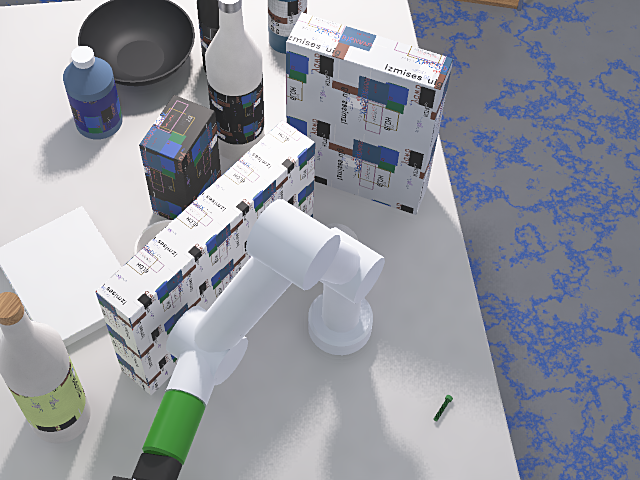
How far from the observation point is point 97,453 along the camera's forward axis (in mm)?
1313

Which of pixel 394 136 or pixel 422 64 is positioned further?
pixel 394 136

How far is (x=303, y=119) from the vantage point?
141.5 cm

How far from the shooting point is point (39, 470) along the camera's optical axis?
4.265 ft

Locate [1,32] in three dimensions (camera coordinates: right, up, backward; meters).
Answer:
(-0.500, 0.326, -1.660)

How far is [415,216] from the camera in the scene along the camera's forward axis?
1504 millimetres

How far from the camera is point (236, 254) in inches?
51.39

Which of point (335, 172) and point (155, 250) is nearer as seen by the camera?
point (155, 250)

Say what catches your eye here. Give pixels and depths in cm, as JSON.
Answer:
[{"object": "box", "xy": [180, 156], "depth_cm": 134.7}]

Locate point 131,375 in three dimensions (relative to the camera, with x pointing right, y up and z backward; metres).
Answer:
(-0.241, -0.173, -1.350)

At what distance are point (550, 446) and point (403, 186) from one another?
0.915 metres

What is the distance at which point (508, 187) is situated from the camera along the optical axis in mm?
2467

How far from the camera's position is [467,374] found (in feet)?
4.529

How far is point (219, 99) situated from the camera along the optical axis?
4.700ft

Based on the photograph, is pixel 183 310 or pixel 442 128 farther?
pixel 442 128

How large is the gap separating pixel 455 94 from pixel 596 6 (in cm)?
49.2

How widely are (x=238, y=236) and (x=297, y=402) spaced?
9.31 inches

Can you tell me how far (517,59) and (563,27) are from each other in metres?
0.170
